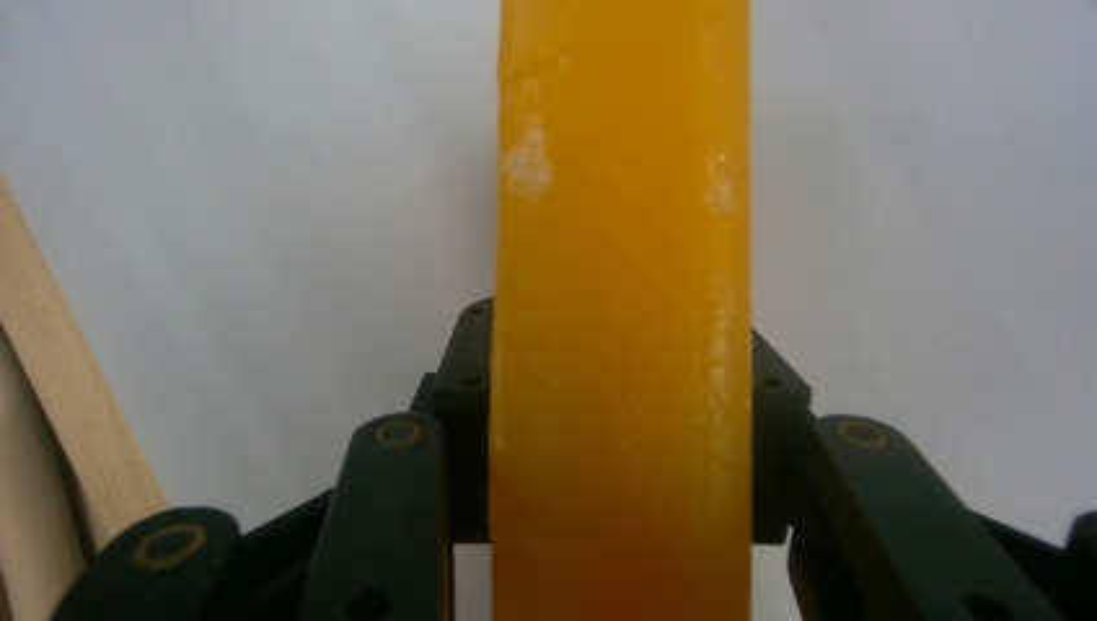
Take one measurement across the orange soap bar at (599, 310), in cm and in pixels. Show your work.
Physical size ≈ 3.1 cm
Endpoints: (498, 310), (749, 310)
Size in pixels = 749 − 498 = 251 px
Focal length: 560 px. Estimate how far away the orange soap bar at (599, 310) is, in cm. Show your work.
Depth = focal length × physical size ÷ size in pixels = 560 × 3.1 ÷ 251 = 6.9 cm
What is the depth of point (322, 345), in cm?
12.9
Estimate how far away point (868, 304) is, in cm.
12.5
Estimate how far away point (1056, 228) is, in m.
0.12
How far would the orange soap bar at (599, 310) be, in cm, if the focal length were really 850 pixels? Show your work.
Depth = focal length × physical size ÷ size in pixels = 850 × 3.1 ÷ 251 = 10.5 cm
